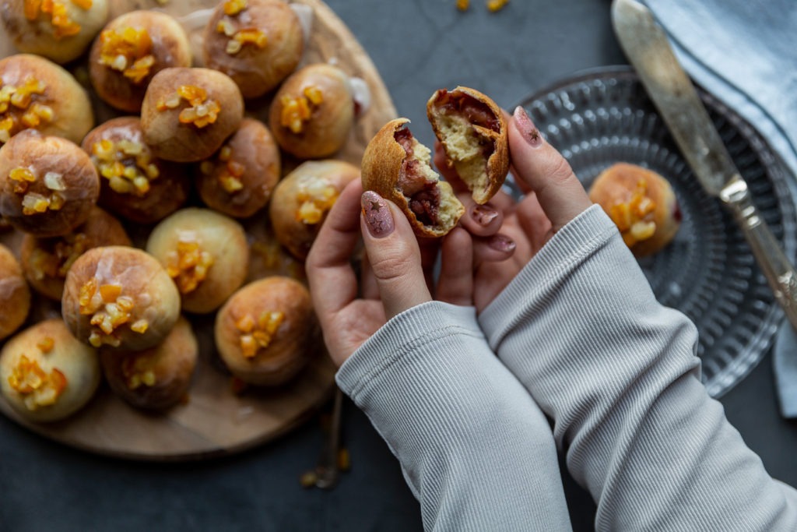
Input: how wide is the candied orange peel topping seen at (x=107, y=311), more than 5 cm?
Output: nope
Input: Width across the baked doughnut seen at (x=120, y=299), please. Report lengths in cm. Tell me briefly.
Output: Around 5.7 cm across.
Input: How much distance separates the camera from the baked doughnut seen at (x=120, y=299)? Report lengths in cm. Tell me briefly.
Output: I'd say 49.6 cm.
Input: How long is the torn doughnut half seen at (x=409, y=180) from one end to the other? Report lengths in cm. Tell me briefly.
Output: Roughly 5.2 cm at its longest.
